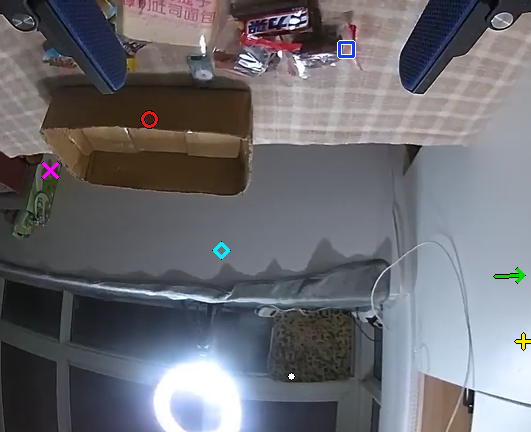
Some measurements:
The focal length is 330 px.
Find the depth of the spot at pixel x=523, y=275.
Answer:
32 cm
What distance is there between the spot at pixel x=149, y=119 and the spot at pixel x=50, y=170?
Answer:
88 cm
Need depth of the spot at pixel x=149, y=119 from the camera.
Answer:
32 cm
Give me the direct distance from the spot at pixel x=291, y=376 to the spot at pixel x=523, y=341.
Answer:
121 cm
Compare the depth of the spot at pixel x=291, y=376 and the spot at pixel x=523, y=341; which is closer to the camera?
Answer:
the spot at pixel x=523, y=341
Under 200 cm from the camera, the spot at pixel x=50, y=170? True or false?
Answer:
true
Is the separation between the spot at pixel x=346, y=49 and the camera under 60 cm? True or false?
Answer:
true
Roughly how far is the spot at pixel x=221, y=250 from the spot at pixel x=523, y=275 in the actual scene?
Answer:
69 cm
